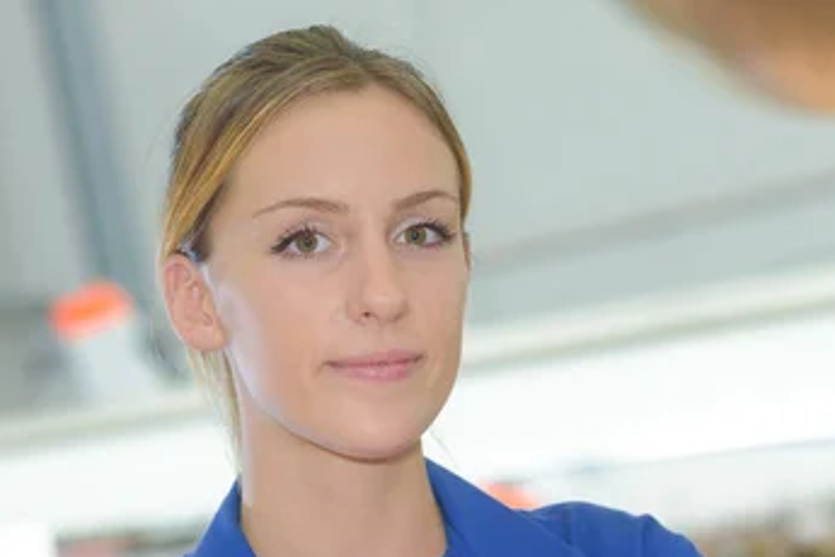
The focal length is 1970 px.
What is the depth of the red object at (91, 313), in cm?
639.5
